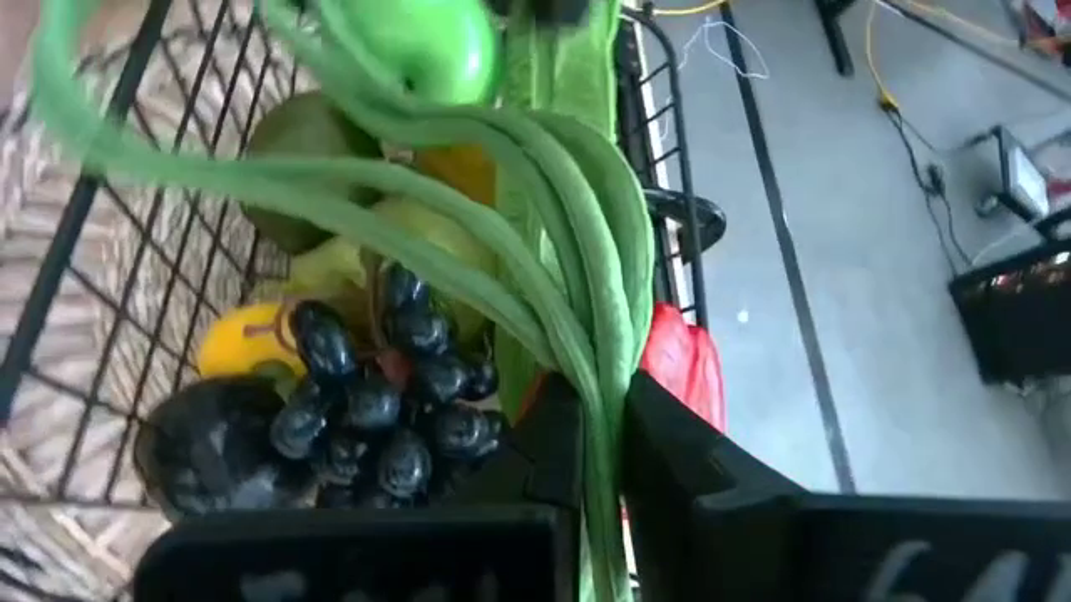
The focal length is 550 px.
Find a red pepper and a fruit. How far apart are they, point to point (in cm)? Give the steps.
Red pepper: pixel (678, 360), depth ~ 19.1 cm
Fruit: pixel (318, 326), depth ~ 17.8 cm
Difference across the image ~ 12.2 cm
Depth difference = 19.1 - 17.8 = 1.3 cm
Total distance = sqrt(difference across the image**2 + depth difference**2) = sqrt(12.2**2 + 1.3**2) = 12.3 cm
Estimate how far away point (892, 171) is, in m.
2.46
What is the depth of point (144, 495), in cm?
22.8
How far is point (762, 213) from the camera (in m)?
1.93
